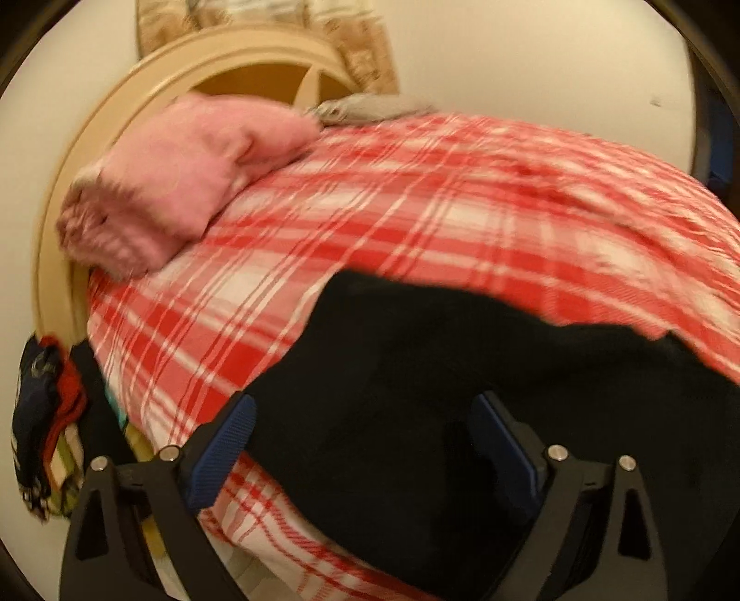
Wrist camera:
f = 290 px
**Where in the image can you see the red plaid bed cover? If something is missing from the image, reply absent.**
(416,207)

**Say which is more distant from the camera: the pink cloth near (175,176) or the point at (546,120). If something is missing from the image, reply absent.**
point at (546,120)

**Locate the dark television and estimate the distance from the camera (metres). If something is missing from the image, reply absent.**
absent

